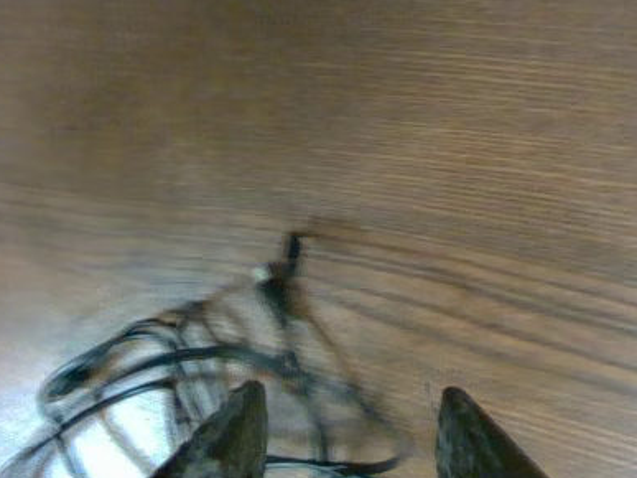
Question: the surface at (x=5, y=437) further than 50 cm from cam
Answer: no

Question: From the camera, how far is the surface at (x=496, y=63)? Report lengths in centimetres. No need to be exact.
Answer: 19 cm.

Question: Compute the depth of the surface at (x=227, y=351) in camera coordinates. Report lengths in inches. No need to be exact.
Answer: 10 in, roughly.

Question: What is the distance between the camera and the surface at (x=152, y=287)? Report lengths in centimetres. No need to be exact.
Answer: About 26 cm from the camera.

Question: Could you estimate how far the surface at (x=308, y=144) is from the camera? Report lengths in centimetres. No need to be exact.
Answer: 23 cm from the camera.

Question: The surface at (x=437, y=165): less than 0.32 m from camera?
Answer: yes

